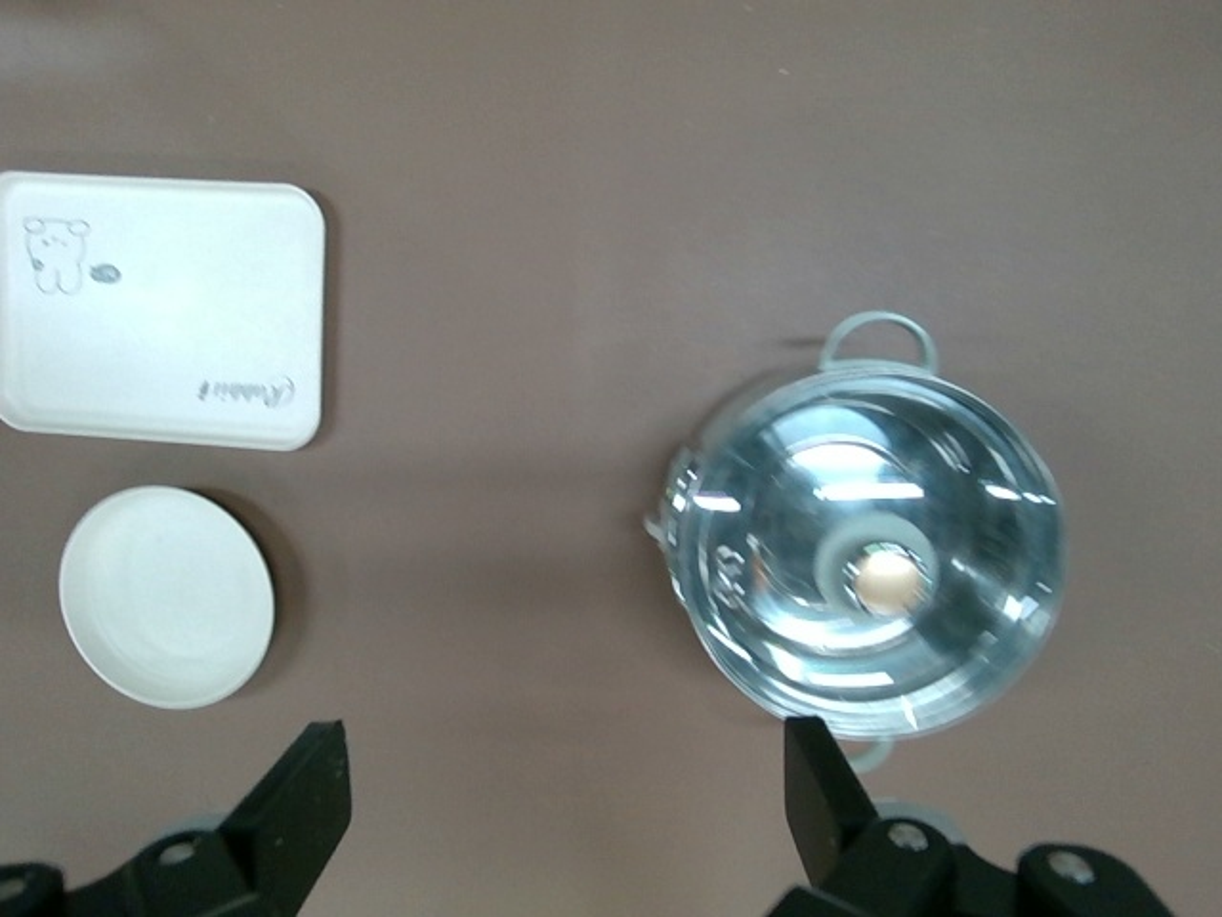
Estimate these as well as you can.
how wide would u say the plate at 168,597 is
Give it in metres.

0.193 m.

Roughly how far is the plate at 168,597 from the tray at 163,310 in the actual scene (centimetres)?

25.5 cm.

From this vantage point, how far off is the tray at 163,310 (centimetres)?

63.3 cm.

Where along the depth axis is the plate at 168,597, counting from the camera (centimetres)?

66.2 cm.

